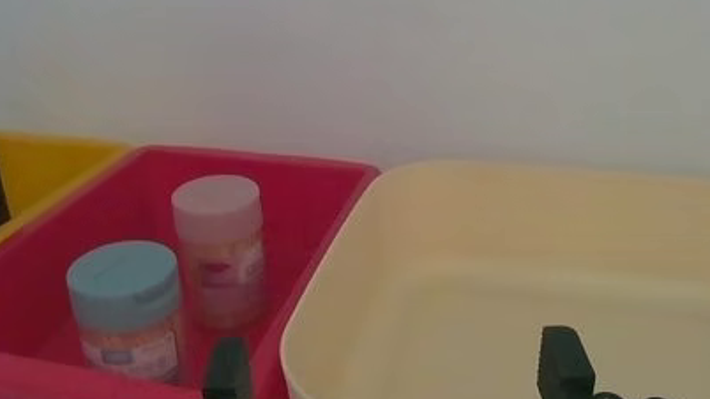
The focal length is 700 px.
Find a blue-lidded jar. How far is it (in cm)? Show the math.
Position in the image: (124, 288)
Opposite edges: (74, 314), (177, 309)
Apparent span = sqrt((177 - 74)**2 + (314 - 309)**2) = 103 px
True span ~ 4.5 cm
Distance from the camera = focal length * true span / apparent span = 700 * 4.5 / 103 = 30.6 cm
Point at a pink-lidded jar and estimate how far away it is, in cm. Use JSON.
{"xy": [218, 214], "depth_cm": 37.9}
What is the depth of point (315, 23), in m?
0.505
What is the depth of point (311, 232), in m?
0.486
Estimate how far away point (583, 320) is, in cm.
42.7
